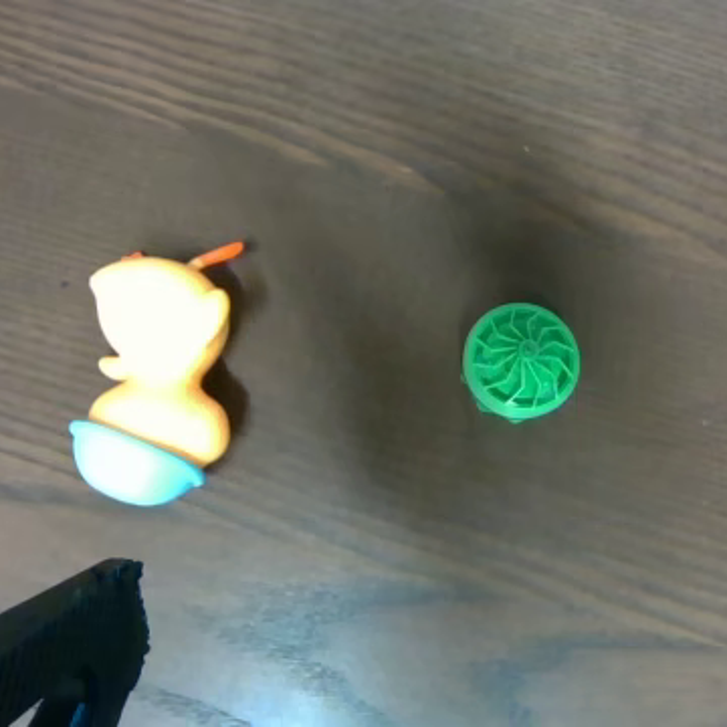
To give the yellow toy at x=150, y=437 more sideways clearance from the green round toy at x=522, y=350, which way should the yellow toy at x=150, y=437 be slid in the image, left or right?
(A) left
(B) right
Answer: (A) left
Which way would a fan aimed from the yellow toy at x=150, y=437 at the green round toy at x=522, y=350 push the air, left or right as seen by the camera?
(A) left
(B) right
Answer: (B) right
